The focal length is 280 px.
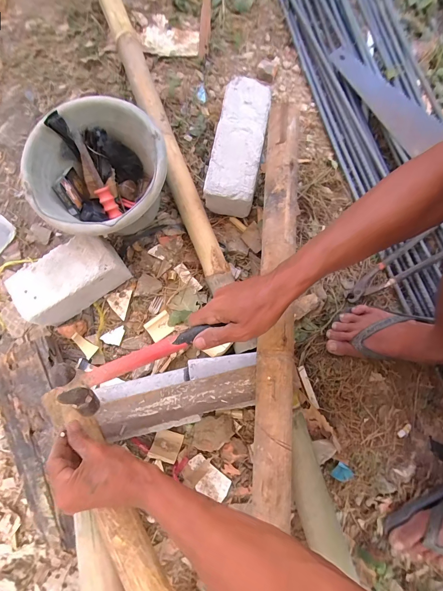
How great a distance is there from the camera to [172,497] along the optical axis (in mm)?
329

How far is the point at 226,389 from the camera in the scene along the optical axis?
475mm

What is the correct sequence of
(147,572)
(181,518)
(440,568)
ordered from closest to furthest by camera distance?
(181,518)
(147,572)
(440,568)

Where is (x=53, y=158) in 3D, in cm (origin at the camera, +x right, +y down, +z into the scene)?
(-32.9, -26.8, 55.2)

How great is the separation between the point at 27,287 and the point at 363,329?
65.3cm

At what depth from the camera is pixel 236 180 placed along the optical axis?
555 mm

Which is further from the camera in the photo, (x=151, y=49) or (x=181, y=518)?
(x=151, y=49)

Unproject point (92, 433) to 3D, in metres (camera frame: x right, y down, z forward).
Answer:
(-0.202, 0.215, 0.441)

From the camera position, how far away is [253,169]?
1.852 feet

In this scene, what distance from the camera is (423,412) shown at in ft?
1.842

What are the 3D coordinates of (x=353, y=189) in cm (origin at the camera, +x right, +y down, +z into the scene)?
(30.2, -24.3, 64.7)

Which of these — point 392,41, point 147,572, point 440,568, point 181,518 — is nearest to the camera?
point 181,518

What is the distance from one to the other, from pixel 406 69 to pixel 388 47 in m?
0.074

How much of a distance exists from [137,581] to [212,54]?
3.430 feet

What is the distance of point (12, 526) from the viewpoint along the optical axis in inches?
21.58

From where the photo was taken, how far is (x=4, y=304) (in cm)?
63.4

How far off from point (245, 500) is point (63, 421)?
378 mm

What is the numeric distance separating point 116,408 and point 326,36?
0.956 metres

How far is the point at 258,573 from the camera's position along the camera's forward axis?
25.4 cm

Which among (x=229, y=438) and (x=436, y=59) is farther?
(x=436, y=59)

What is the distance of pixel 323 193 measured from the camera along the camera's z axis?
655 mm

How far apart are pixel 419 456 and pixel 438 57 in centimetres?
93.5

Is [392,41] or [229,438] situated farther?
[392,41]
